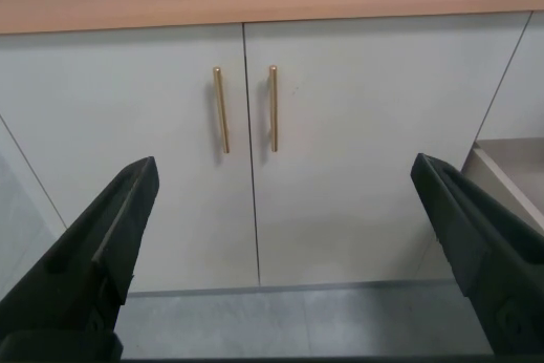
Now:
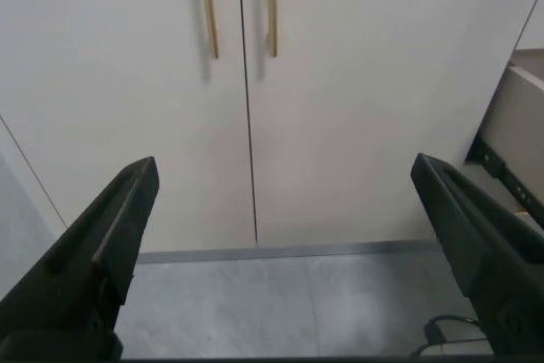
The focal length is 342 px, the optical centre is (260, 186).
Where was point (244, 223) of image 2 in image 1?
[248, 268]
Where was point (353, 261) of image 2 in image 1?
[346, 295]
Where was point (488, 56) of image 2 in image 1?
[455, 143]
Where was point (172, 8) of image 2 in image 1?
[190, 114]
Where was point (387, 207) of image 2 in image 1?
[373, 254]
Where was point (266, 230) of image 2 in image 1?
[268, 273]
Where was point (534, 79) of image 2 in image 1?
[492, 164]
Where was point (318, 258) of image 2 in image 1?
[313, 291]
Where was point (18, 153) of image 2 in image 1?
[55, 218]
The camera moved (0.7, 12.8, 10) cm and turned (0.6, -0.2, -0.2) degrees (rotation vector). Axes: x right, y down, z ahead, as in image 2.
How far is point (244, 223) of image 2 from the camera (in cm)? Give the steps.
Same point in image 1: (248, 268)
Lens distortion: small
With the camera's turn undone = (248, 268) rotated by (-0.6, 0.2, 0.2) degrees = (249, 272)
Parallax in y = 272 - 223 = 49 px
Pixels from centre = 272 - 186 = 86 px
Depth = (focal length × move down - pixels from centre × move ahead) / parallax = (342 × 12.8 - 86 × 10) / 49 = (4377.6 - 860) / 49 = 3517.6 / 49 = 71.8 cm
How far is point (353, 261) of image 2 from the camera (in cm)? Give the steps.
Same point in image 1: (346, 295)
Lens distortion: small
With the camera's turn undone = (346, 295) rotated by (-0.6, 0.2, 0.2) degrees = (347, 299)
Parallax in y = 299 - 261 = 38 px
Pixels from centre = 299 - 186 = 113 px
Depth = (focal length × move down - pixels from centre × move ahead) / parallax = (342 × 12.8 - 113 × 10) / 38 = (4377.6 - 1130) / 38 = 3247.6 / 38 = 85.5 cm
